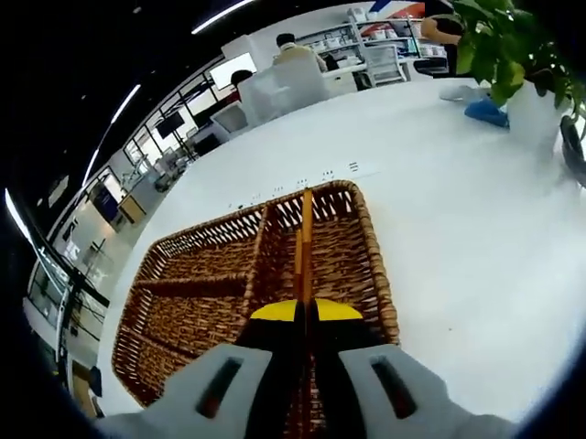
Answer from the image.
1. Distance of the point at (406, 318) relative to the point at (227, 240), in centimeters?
~23.5 cm
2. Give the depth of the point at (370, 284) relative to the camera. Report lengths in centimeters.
~14.6 cm
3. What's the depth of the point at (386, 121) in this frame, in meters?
~0.370 m
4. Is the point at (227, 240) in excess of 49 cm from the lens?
nope
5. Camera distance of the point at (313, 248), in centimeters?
~19.6 cm
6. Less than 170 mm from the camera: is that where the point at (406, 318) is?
yep
